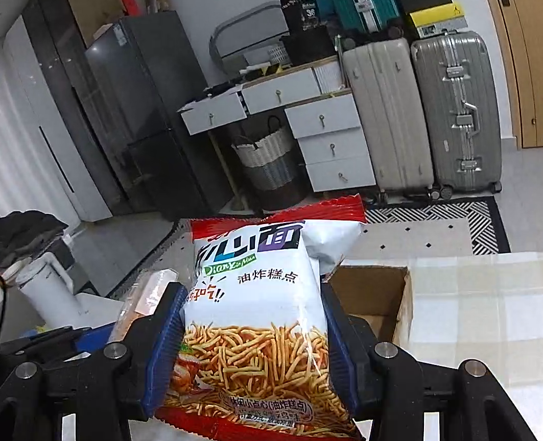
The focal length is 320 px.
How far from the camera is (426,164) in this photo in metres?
1.57

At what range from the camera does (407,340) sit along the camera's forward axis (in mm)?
405

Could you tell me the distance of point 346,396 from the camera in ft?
0.23

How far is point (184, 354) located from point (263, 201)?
217.4 cm

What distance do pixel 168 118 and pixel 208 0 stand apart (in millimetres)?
1058

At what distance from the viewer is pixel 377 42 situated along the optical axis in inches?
51.43

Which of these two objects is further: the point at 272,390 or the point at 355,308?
the point at 355,308

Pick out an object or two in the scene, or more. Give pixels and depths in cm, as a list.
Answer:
- box (383, 299): 45.4 cm
- white-and-red fried noodle snack bag (255, 310): 9.6 cm

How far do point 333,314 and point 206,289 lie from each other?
45mm

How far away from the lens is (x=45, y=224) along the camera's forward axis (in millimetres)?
1740

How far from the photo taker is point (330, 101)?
1.60 metres

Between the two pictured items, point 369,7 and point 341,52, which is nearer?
point 369,7

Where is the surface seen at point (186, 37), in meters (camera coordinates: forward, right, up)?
(2.298, -0.711, 1.578)

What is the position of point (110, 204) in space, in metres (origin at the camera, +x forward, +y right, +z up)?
(3.323, -1.880, 0.183)

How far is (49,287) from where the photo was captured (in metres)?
0.93

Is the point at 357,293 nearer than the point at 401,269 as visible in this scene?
No

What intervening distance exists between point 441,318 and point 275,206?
1823 millimetres

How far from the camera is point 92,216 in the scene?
11.510 ft
